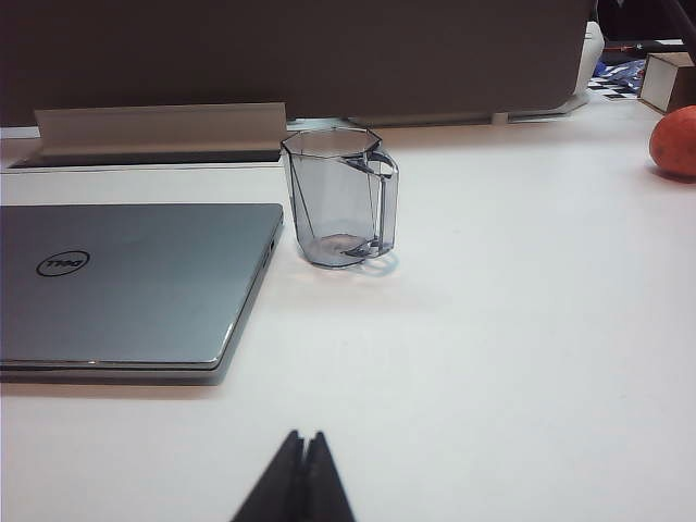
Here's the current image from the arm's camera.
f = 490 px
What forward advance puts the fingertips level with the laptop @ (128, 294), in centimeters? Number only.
23.3
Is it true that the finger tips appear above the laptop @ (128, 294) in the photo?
no
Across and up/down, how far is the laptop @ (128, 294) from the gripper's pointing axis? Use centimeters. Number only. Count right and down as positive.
-16.2, 13.2
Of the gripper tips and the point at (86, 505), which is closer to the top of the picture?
the gripper tips
